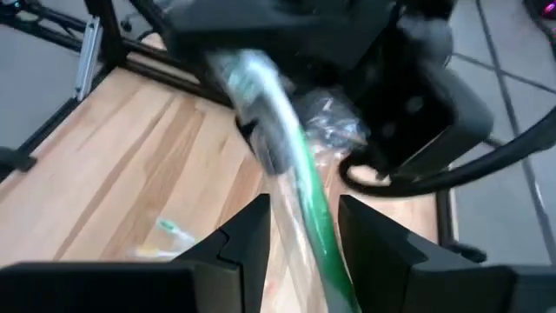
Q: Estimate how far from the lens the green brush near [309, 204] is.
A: Estimated at 9.5 cm.
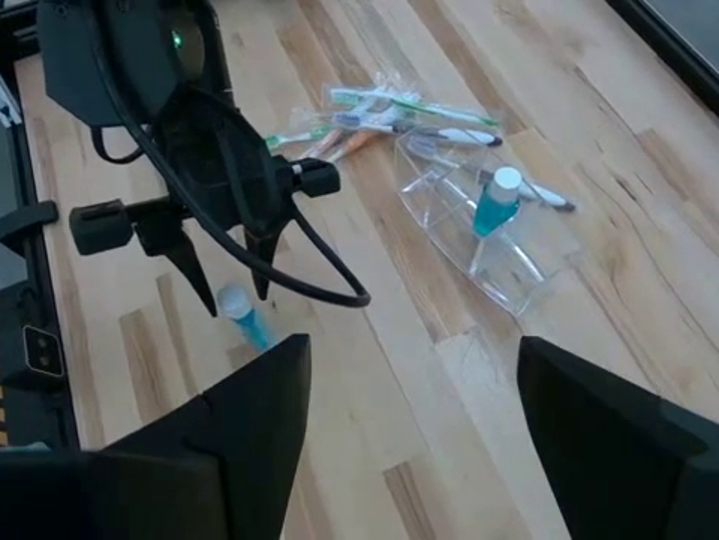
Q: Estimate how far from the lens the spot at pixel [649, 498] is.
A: Estimated at 6.3 cm.
